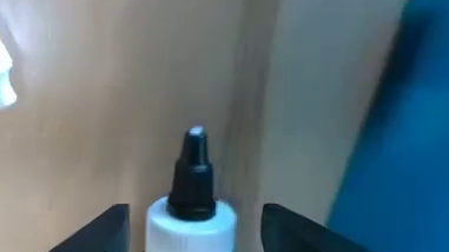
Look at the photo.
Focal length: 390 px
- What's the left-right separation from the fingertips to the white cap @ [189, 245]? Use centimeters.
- left 0.6 cm
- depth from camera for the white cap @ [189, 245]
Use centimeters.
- 9.5 cm
